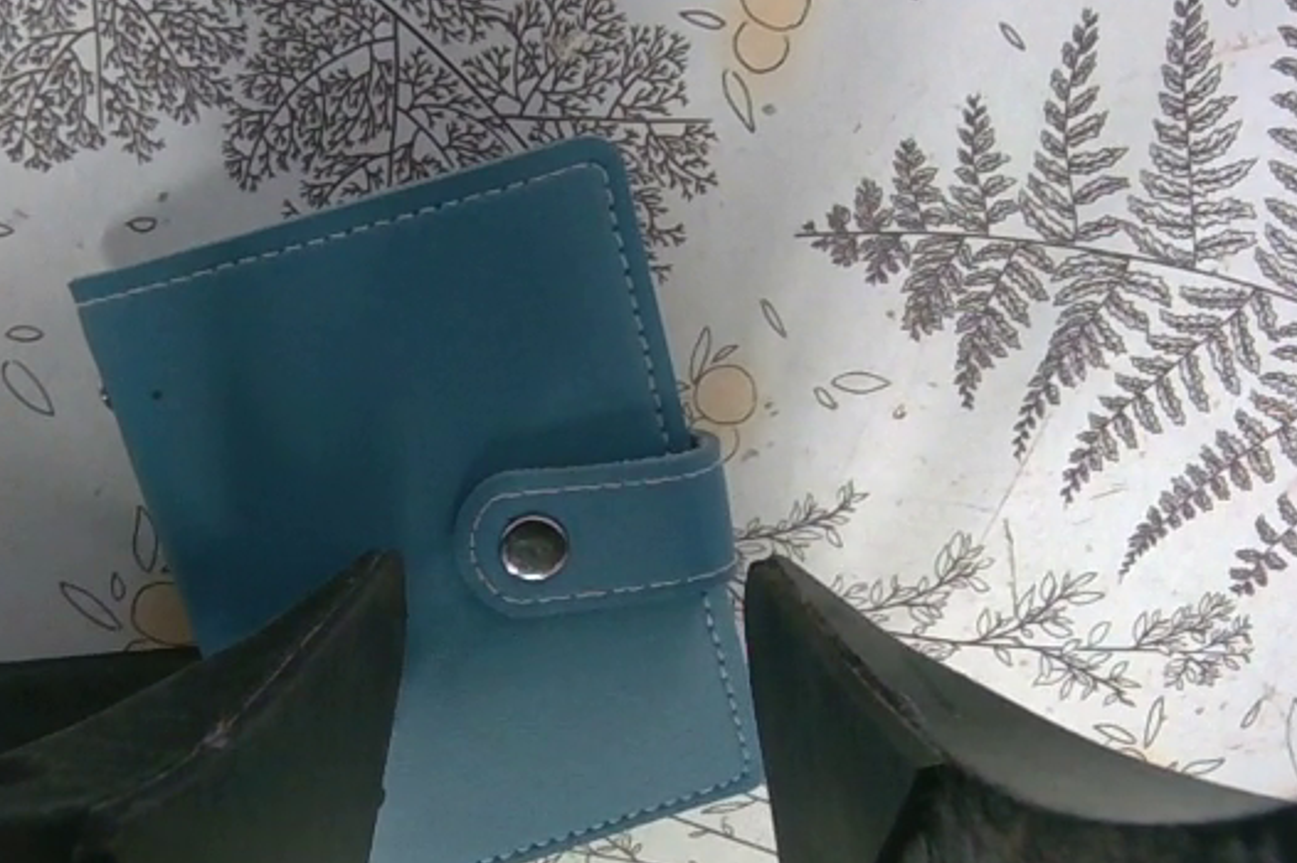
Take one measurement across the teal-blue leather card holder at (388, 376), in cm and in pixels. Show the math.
True size ≈ 10.2 cm
Opposite edges: (341, 209), (555, 850)
Apparent size = √((555 - 341)² + (850 - 209)²) = 676 px
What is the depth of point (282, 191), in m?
0.15
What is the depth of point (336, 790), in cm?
11.0
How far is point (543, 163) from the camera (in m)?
0.14
